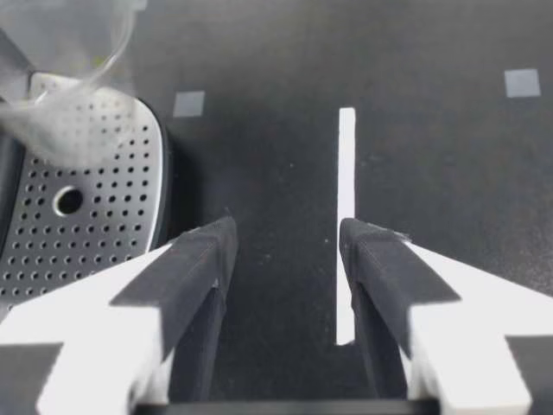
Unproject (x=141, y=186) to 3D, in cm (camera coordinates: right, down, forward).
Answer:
(-8.8, -1.0, 31.8)

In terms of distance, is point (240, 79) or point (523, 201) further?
point (240, 79)

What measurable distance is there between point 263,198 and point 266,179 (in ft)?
0.041

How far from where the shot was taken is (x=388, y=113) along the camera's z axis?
0.340 metres

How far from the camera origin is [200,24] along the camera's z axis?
15.34 inches

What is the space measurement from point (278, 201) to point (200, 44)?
13.3 cm

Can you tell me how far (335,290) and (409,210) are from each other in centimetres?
6.2

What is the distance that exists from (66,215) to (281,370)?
15.2 centimetres

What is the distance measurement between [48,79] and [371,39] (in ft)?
0.690

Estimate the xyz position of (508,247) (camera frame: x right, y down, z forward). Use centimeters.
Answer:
(11.7, 2.4, 29.9)

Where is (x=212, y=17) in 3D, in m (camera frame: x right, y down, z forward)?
(-0.057, -0.132, 0.390)

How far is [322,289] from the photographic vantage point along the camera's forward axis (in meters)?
0.309

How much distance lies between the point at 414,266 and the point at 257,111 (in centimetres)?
28.5

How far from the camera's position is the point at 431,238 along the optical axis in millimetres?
308

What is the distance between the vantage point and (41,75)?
0.356 metres

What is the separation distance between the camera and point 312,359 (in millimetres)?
296

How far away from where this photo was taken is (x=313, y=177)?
334mm

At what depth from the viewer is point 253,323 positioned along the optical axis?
0.309 metres

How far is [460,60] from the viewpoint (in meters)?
0.345

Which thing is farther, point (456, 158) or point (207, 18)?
point (207, 18)
